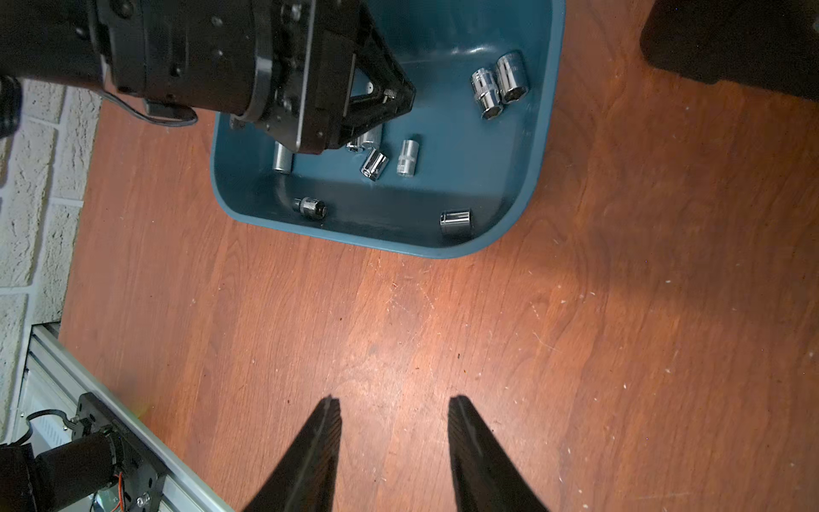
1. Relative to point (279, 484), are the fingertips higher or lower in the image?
Higher
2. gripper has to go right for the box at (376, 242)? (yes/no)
No
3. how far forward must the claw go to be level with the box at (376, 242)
3.5 inches
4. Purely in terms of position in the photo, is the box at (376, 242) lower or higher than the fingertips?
Higher
